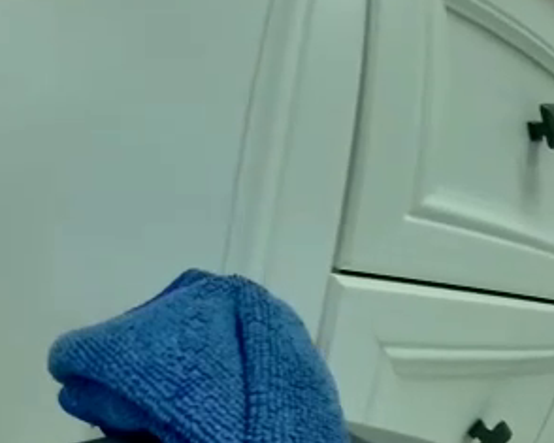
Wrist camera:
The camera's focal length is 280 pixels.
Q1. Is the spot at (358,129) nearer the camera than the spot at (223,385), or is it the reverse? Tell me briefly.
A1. The closer one is the spot at (223,385).

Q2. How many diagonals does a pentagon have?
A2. A pentagon has five diagonals.

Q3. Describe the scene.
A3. A bunched-up blue cloth with a ribbed texture is at the bottom of the view. Behind it are white cabinet fronts with raised panels and dark knobs, beside a plain pale surface. The view is tilted and has a slight greenish tint.

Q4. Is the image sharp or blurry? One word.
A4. Blurry

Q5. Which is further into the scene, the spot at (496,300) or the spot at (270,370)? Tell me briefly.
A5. It's the spot at (496,300).

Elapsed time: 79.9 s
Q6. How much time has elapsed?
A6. 79.9 seconds

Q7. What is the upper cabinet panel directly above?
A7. Another white cabinet panel

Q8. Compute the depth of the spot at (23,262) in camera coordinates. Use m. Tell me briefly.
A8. Estimated at 0.118 meters.

